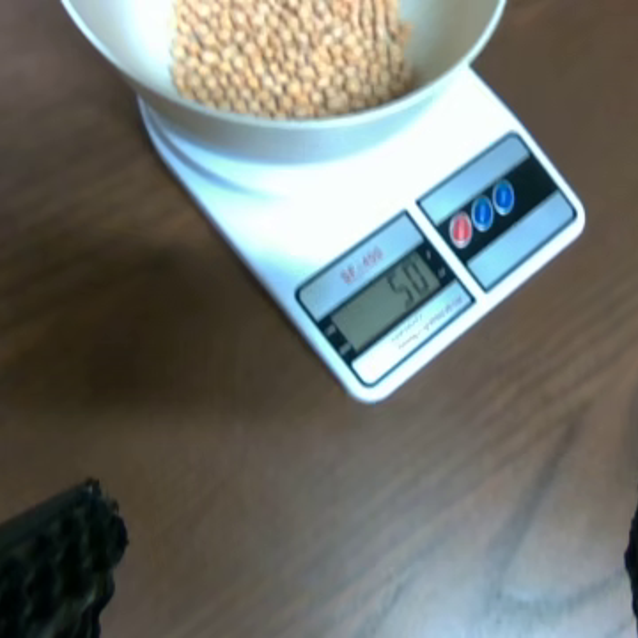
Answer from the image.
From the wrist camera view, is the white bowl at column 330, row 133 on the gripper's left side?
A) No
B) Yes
B
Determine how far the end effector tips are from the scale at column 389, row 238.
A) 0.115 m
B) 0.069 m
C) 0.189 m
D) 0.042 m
C
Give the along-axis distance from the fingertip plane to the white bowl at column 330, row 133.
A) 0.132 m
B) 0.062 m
A
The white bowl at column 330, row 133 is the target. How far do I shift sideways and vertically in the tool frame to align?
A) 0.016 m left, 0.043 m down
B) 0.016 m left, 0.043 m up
B
